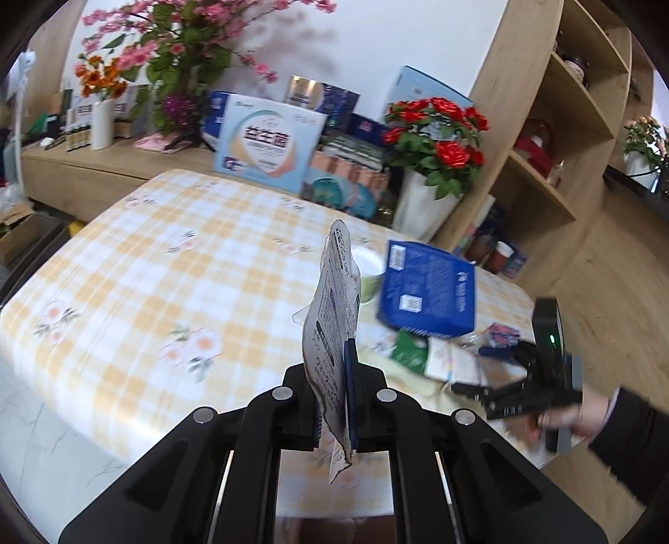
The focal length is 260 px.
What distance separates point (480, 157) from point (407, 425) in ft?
2.390

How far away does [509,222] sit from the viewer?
921mm

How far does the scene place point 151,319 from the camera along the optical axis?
23.2 centimetres

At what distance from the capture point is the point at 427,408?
272 mm

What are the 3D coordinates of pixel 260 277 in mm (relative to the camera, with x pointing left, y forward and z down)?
(100, 348, -1)

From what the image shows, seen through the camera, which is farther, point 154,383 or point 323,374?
point 154,383

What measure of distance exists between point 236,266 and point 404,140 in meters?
0.471

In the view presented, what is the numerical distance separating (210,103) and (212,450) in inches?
38.49

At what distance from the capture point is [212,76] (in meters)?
0.658

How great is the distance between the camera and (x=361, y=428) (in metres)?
0.066

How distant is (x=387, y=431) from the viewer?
65 mm

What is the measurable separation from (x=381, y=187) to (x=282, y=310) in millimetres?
422

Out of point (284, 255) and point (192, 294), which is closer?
point (192, 294)

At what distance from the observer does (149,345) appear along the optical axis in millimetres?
210

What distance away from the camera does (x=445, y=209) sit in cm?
63.7

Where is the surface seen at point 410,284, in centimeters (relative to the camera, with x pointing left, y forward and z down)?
(-11.0, 35.2, 0.9)

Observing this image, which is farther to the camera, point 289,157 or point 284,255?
point 289,157

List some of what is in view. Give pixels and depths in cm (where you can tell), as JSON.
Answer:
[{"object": "cup", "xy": [368, 272], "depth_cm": 35.9}, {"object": "printed white wrapper", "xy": [333, 327]}, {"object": "checked tablecloth", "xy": [167, 272], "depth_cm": 28.9}]
